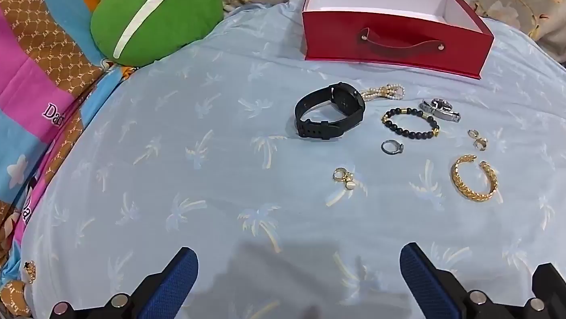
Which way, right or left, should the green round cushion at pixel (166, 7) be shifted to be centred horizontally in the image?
Right.

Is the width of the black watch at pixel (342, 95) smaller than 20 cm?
Yes.

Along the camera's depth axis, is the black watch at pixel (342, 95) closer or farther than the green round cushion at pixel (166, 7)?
Closer.

